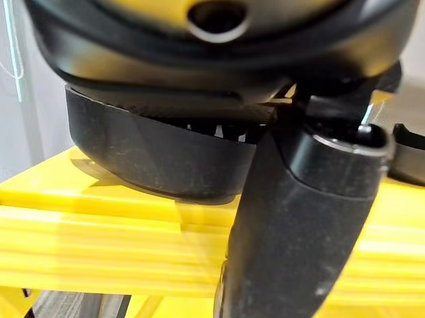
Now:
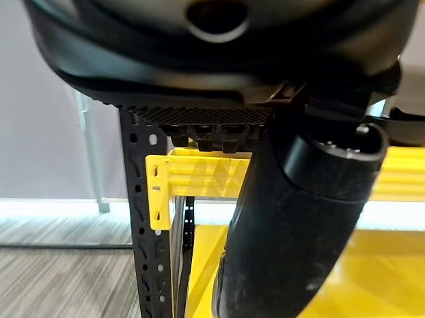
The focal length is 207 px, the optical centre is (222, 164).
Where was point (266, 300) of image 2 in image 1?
on the gripper
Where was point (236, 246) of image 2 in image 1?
on the gripper
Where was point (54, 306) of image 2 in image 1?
out of view
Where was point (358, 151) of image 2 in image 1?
on the gripper
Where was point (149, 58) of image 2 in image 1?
on the gripper
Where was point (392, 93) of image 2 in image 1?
on the gripper
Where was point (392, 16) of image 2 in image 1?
on the gripper
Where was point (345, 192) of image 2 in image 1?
on the gripper
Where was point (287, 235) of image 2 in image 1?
on the gripper
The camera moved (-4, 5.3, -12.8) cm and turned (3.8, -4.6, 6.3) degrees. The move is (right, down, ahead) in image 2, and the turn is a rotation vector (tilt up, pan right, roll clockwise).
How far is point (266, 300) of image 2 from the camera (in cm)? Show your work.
Same point in image 1: it moves with the camera, so can't triangulate
Estimated depth ≈ 7.6 cm
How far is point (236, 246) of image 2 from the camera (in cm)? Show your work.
Same point in image 1: it moves with the camera, so can't triangulate
Estimated depth ≈ 7.5 cm
